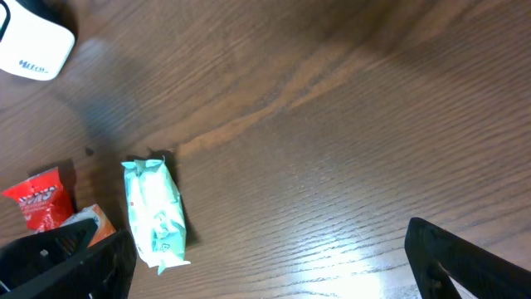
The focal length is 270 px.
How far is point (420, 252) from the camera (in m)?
0.082
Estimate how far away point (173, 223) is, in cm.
30.0
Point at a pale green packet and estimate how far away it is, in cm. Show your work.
Location: (152, 192)
Edges: (146, 160), (164, 268)
Size in the image = √((164 - 146)² + (268 - 160)²) = 109 px
Physical size ≈ 12.3 cm
Distance from the camera = focal length · physical size / size in the image = 270 · 12.3 / 109 = 30.5 cm
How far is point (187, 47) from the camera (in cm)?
29.6
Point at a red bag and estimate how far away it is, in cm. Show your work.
Location: (41, 196)
Edges: (23, 212), (67, 192)
Size in the image = √((67 - 23)² + (212 - 192)²) = 48 px
Physical size ≈ 6.7 cm
Distance from the camera = focal length · physical size / size in the image = 270 · 6.7 / 48 = 37.7 cm
